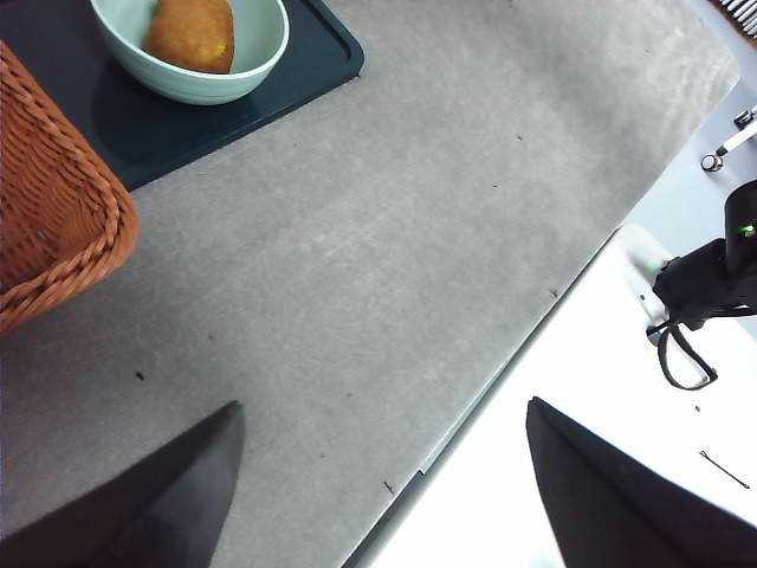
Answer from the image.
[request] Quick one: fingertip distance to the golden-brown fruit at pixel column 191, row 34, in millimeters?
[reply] approximately 316 millimeters
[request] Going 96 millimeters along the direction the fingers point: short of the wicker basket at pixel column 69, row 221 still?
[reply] yes
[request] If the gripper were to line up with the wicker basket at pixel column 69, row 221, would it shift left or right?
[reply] left
